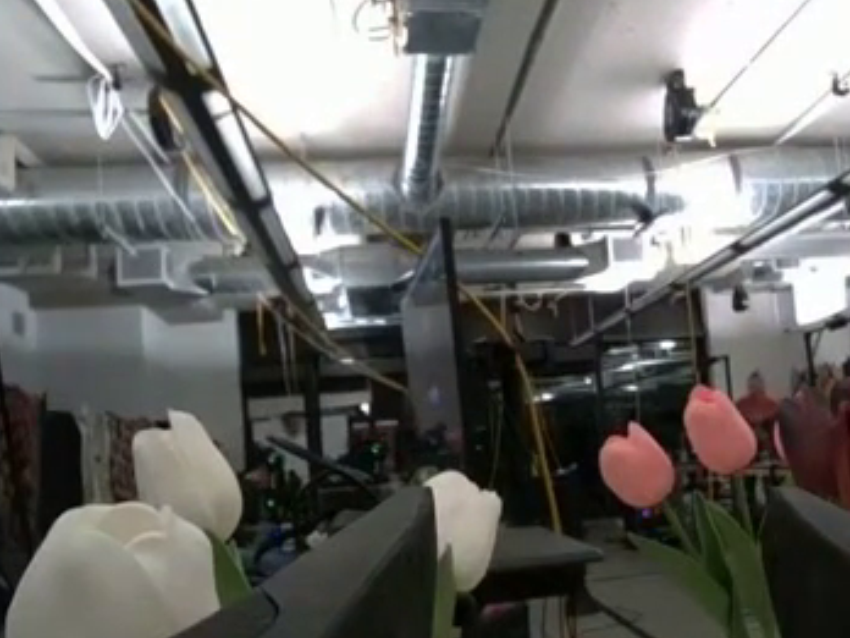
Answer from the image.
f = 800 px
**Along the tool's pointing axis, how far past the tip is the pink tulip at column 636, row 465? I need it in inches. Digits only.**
12.1

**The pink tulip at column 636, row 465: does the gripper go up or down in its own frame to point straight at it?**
down

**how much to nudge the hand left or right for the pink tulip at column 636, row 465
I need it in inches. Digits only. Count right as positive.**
+1.8

